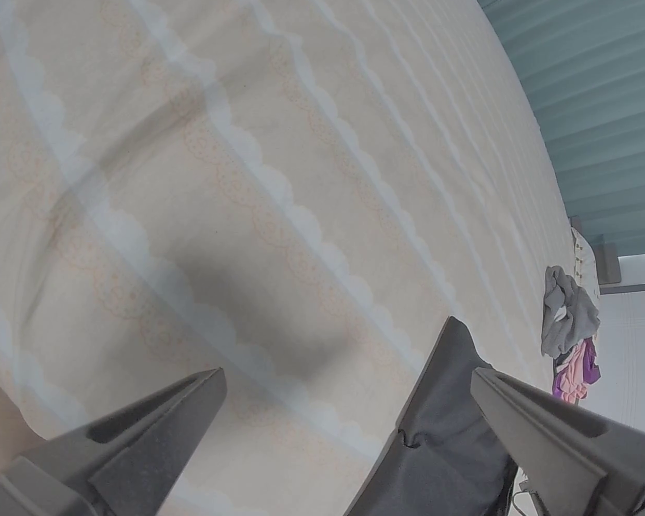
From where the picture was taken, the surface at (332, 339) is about sixteen centimetres away.
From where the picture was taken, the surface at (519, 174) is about forty-seven centimetres away.
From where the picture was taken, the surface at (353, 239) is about eighteen centimetres away.
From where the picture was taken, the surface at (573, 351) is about fifty-four centimetres away.
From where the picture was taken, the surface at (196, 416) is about eight centimetres away.
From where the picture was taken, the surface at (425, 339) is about twenty-two centimetres away.
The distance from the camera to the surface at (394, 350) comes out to nineteen centimetres.
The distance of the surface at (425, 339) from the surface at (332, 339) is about ten centimetres.
